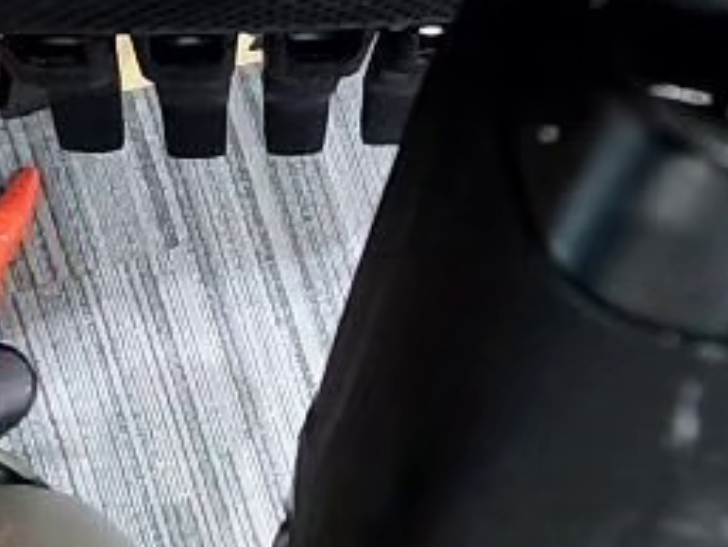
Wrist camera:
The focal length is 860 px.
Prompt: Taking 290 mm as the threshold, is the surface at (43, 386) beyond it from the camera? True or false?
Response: true

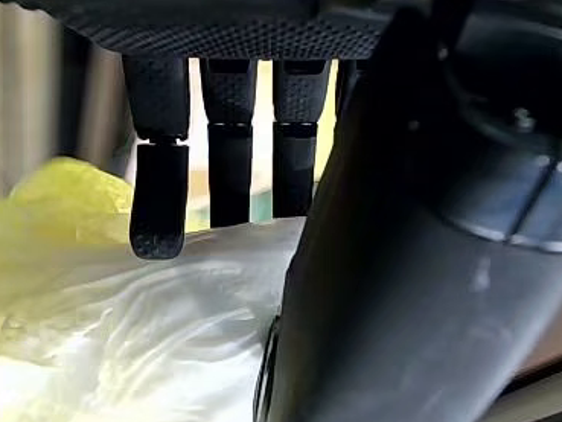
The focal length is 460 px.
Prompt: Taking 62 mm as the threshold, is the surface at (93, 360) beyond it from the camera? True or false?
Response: true

